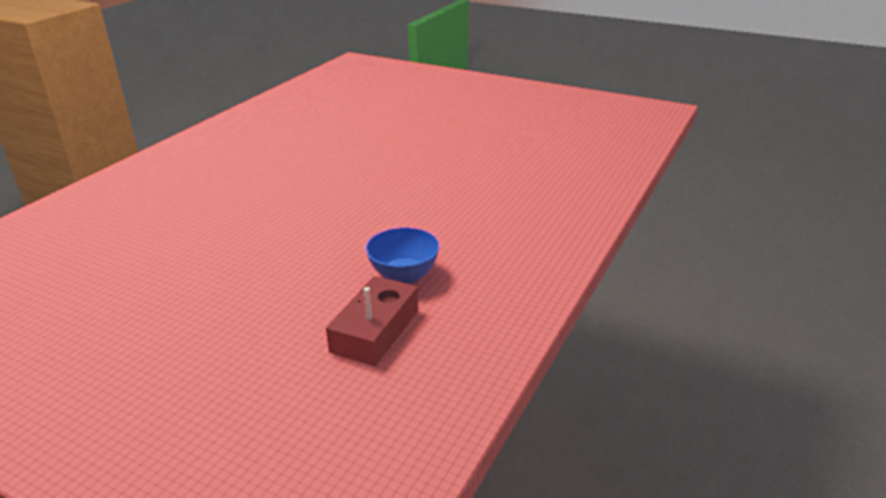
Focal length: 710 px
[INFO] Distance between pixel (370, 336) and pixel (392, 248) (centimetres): 18
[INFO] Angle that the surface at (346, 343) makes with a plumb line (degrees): 0
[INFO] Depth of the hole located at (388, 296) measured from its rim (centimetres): 1
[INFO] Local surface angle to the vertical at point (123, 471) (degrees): 90
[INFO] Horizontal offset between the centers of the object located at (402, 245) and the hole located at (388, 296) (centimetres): 9
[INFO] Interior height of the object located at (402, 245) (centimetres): 3
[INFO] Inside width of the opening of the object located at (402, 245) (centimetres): 8
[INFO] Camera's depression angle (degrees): 32
